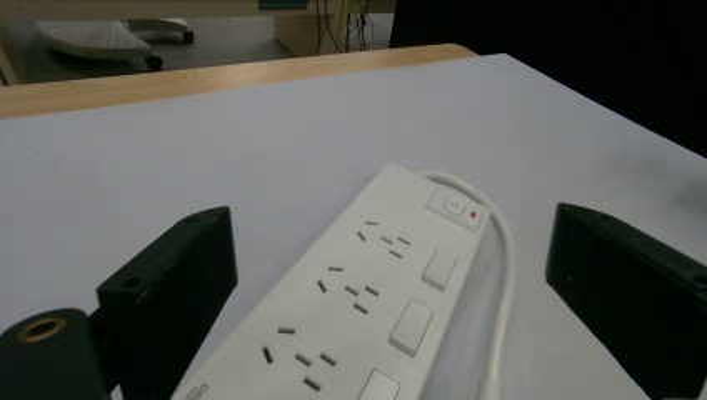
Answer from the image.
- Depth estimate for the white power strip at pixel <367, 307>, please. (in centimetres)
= 18.5
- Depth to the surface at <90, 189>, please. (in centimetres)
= 24.2
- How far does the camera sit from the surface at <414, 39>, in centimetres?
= 136.3
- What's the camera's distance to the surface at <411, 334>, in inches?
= 7.0
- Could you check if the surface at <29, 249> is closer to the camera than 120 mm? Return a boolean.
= false
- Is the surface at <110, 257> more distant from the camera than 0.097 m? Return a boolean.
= true
